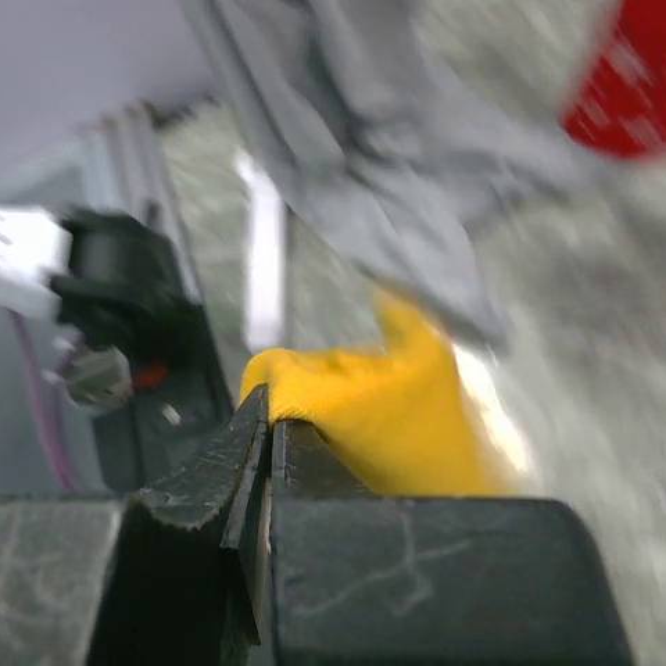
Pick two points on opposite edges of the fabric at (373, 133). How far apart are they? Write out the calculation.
Physical size: about 20.4 cm
Edges: (304, 220), (435, 57)
Size in the image = sqrt((435 - 304)^2 + (220 - 57)^2) = 209 px
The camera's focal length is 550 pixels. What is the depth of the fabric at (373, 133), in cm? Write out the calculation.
Depth = focal length * physical size / size in the image = 550 * 20.4 / 209 = 53.7 cm
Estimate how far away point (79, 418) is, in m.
0.491
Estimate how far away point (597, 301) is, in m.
0.413
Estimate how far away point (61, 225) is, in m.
0.371
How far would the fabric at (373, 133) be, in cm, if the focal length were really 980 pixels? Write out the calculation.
Depth = focal length * physical size / size in the image = 980 * 20.4 / 209 = 95.7 cm
